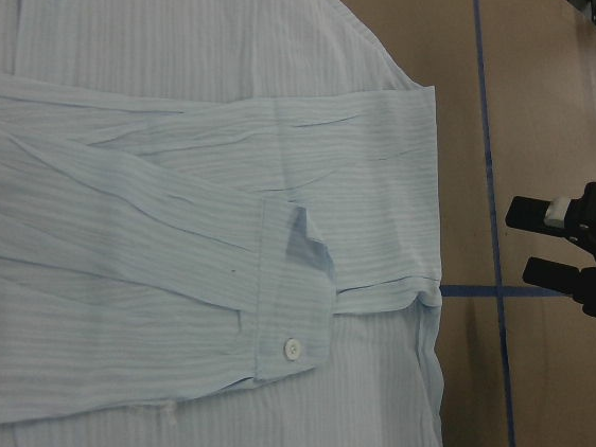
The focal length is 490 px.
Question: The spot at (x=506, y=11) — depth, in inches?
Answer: 22

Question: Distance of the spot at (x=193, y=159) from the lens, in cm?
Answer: 28

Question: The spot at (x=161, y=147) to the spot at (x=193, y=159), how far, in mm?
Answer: 19

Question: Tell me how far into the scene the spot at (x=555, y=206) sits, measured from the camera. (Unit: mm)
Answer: 367

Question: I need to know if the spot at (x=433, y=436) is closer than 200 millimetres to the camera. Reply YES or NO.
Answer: NO

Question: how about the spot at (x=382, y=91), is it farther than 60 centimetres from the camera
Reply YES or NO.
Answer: NO

